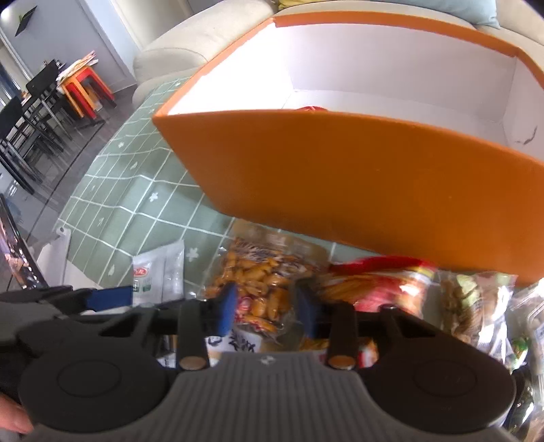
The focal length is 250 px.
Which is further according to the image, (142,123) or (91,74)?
(91,74)

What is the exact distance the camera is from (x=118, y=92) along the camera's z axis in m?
1.805

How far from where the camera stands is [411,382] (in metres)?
0.044

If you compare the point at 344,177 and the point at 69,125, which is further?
the point at 69,125

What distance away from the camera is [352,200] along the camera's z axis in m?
0.132

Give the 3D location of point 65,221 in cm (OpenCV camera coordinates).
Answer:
(-34.6, -1.3, 33.4)

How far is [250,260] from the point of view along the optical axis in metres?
0.182

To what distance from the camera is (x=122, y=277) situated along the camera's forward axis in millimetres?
231

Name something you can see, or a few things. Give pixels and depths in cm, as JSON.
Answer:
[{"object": "peanut bag", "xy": [263, 282], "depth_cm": 16.5}]

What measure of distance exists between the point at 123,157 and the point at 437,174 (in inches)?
16.73

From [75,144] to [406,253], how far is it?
2.649 metres

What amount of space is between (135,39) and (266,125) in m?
2.332

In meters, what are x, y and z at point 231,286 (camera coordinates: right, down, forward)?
(-0.018, 0.028, 0.121)

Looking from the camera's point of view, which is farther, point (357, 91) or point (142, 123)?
point (142, 123)

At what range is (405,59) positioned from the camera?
0.200 metres

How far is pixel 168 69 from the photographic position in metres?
0.569

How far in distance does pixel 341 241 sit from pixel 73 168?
2.116 metres

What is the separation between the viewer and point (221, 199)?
0.665 feet
